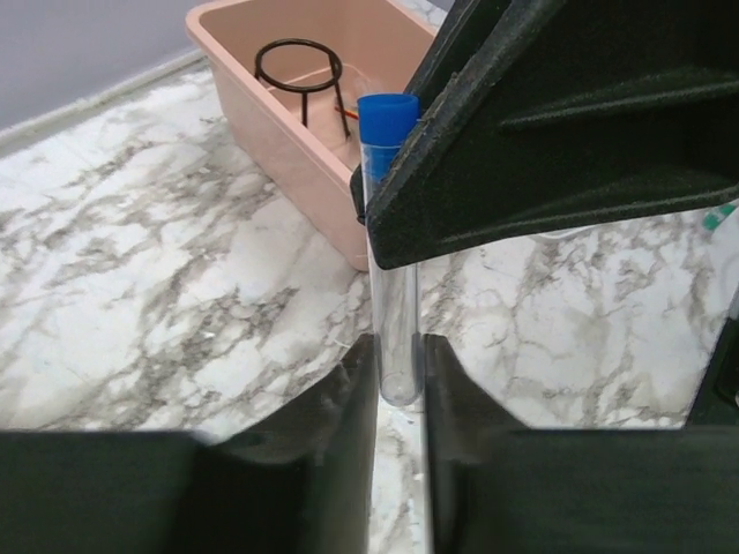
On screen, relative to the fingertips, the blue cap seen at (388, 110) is higher.
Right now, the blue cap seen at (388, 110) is 72 mm from the gripper tips.
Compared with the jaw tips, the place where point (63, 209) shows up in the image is higher.
